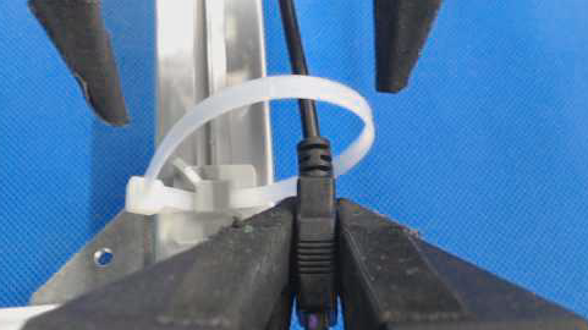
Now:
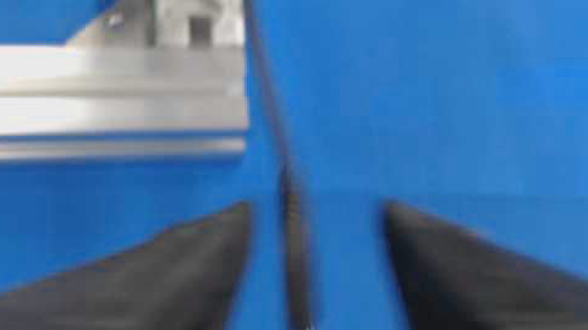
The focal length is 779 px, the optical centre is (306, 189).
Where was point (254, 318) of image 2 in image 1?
out of view
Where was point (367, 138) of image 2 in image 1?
out of view
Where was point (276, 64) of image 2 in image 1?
hidden
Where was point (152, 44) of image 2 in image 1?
hidden
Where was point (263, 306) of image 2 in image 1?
out of view
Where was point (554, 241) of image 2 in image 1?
out of view
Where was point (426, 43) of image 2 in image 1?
[543, 233]
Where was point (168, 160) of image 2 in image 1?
out of view
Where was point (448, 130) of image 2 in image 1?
out of view
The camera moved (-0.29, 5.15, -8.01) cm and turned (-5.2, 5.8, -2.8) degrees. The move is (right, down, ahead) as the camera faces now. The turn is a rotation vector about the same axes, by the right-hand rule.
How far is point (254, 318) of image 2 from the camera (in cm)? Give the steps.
Same point in image 1: out of view, so can't triangulate
Depth ~ 25.3 cm
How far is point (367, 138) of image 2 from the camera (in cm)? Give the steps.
Same point in image 1: out of view, so can't triangulate
Depth ~ 28.2 cm
